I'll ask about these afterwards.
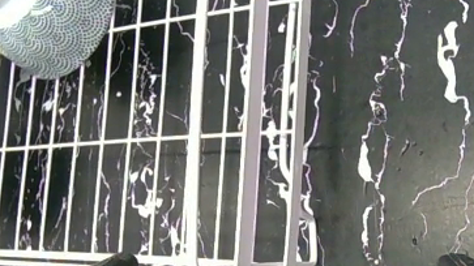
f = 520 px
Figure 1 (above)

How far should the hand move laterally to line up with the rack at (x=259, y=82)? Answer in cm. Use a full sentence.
Centering the tool tip on the rack at (x=259, y=82) calls for a sideways translation of 1.8cm left.
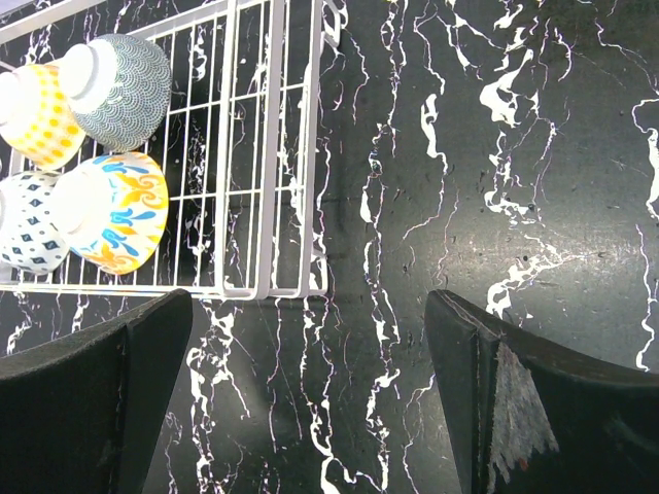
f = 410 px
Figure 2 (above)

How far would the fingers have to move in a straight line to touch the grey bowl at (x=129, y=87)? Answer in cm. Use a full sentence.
Right now, the grey bowl at (x=129, y=87) is 31.5cm from the gripper tips.
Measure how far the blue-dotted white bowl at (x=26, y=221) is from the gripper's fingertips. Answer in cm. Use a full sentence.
The blue-dotted white bowl at (x=26, y=221) is located 38.3cm from the end effector's fingertips.
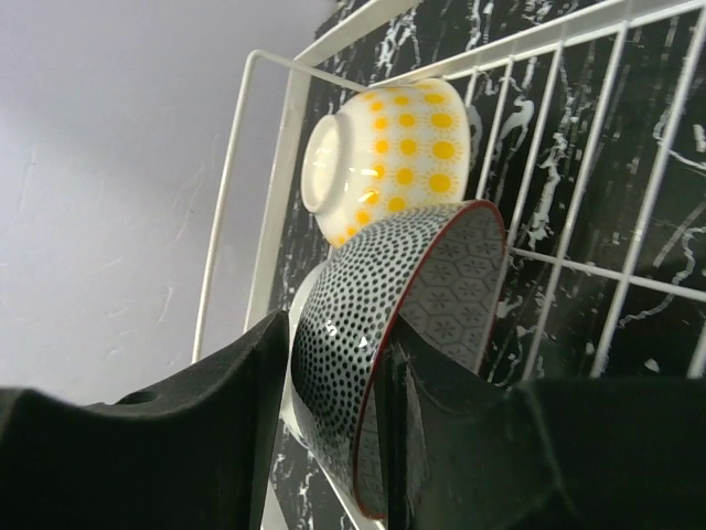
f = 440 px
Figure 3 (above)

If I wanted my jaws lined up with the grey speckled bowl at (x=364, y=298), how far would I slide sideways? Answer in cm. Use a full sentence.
Measured sideways from the fingers, the position of the grey speckled bowl at (x=364, y=298) is 1.1cm right.
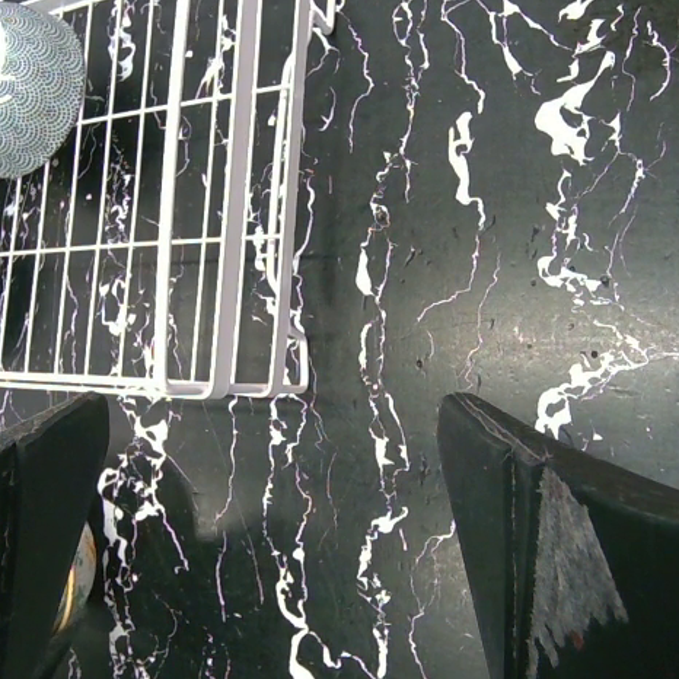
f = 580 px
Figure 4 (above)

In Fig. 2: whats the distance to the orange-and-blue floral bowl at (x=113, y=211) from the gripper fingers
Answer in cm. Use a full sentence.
The orange-and-blue floral bowl at (x=113, y=211) is located 26.5cm from the end effector's fingertips.
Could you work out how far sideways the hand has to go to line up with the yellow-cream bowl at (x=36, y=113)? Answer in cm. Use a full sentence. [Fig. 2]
The horizontal offset in the image from the tool tip to the yellow-cream bowl at (x=36, y=113) is 28.4cm left.
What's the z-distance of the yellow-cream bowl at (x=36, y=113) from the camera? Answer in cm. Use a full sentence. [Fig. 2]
Looking through the camera, the yellow-cream bowl at (x=36, y=113) is about 40.5cm away.
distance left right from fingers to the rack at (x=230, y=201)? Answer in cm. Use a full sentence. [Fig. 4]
The horizontal offset in the image from the tool tip to the rack at (x=230, y=201) is 2.2cm left.
